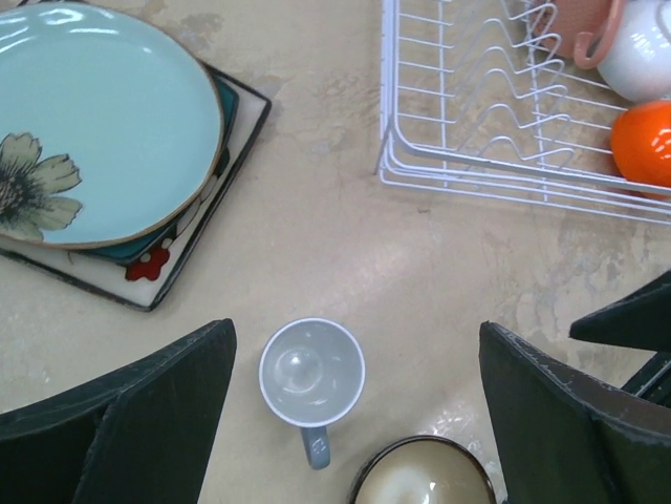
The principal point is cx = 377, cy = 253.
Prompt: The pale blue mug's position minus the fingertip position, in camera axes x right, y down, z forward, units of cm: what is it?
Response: -4.1, 6.1, 18.4

